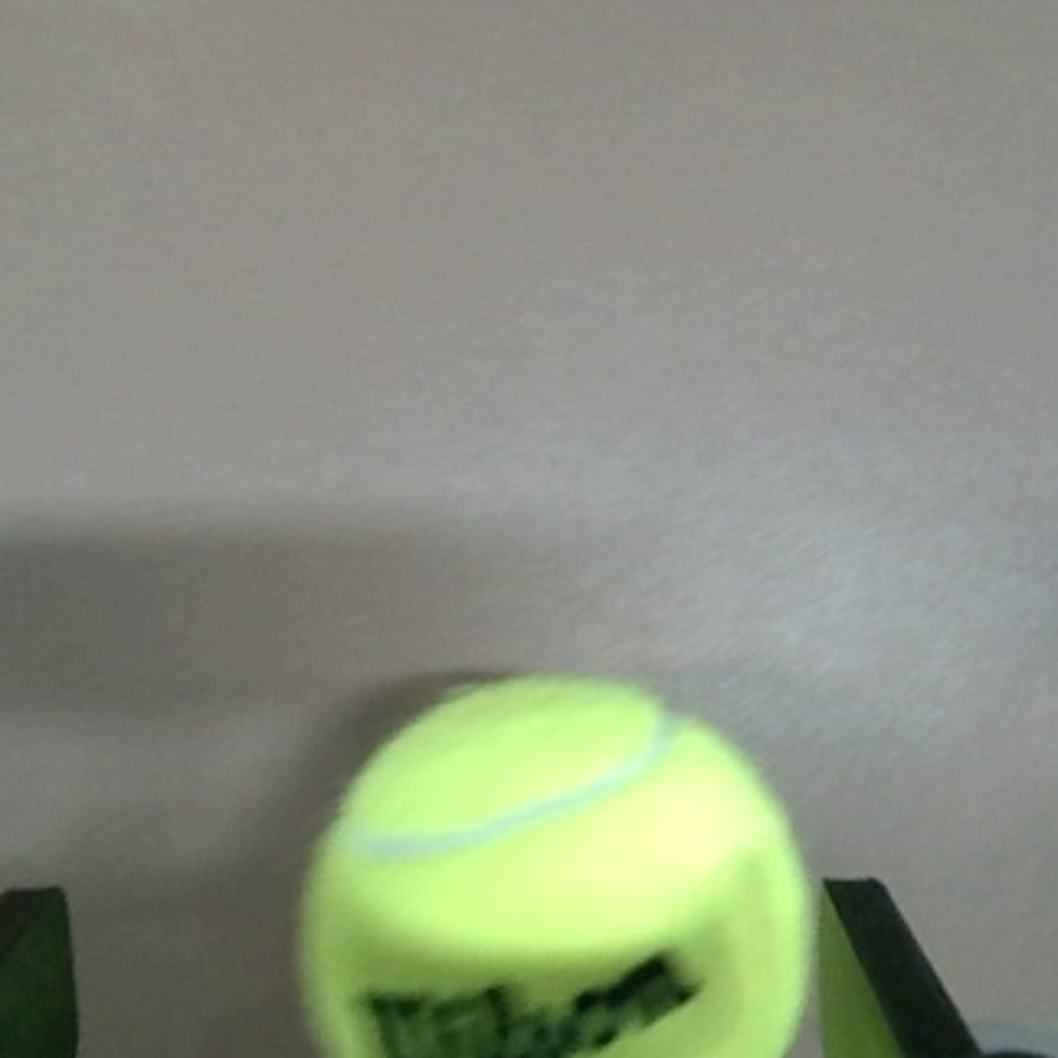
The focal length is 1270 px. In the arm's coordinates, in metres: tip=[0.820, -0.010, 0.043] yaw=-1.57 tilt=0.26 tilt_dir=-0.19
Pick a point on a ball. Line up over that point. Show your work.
Ball: pixel (558, 925)
Where the gripper would land: (448, 918)
Error right in the picture ≈ 0.013 m
Error up in the picture ≈ 0.002 m
Picture right, in the arm's axes = (cos(yaw), sin(yaw)) = (cos(-1.57), sin(-1.57)) = (0.001, -1.000)
Picture up, in the arm's axes = (-sin(yaw), cos(yaw)) = (1.000, 0.001)
Move = error right * picture right + error up * picture up = 0.013 * (0.001, -1.000) + 0.002 * (1.000, 0.001) = (0.002, -0.013) m
New position = tip + move = (0.820, -0.010) + (0.002, -0.013) = (0.822, -0.023) m
Length of the move = sqrt(0.002^2 + (-0.013)^2) = 0.013 m
Lined up before the move (within 0.02 m)? 0.013 < 0.02, so yes
